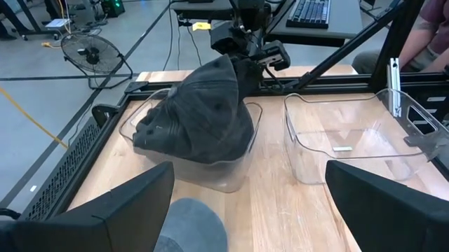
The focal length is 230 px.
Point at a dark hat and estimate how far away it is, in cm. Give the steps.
Pixel: (197, 128)
Opposite edges: (132, 141), (242, 102)
Size in the image = √((242 − 132)² + (141 − 102)²) = 117 px
Physical size ≈ 20.2 cm
Depth = focal length × physical size ÷ size in the image = 230 × 20.2 ÷ 117 = 39.7 cm
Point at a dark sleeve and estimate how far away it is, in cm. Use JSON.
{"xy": [431, 13], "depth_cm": 108.8}
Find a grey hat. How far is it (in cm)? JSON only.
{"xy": [192, 232], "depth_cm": 33.7}
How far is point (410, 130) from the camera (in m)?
0.516
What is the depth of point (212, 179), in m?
0.456
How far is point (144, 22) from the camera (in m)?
3.954
